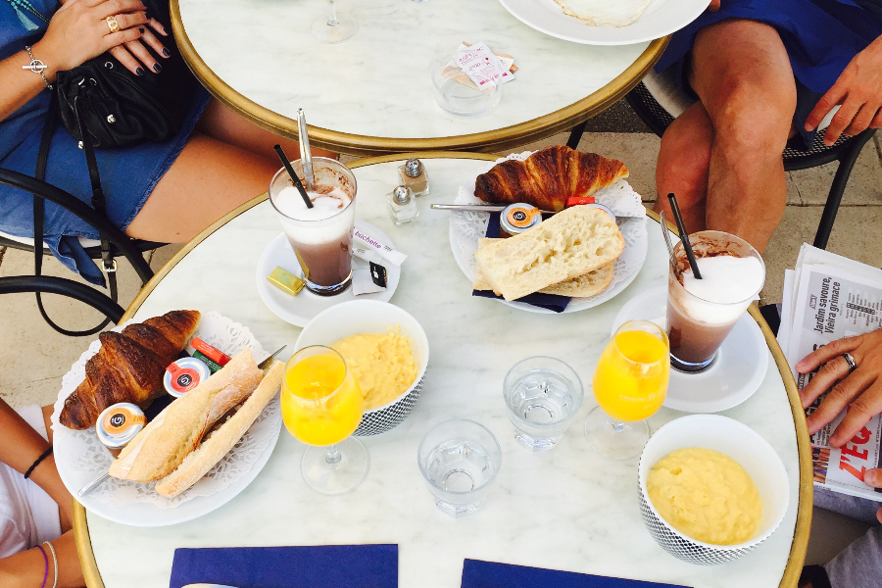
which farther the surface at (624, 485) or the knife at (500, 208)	knife at (500, 208)
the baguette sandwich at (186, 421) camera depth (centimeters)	72.9
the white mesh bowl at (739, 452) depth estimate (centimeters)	70.7
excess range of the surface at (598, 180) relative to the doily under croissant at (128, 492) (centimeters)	15.8
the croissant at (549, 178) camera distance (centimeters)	89.0
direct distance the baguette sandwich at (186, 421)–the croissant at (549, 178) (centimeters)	42.1
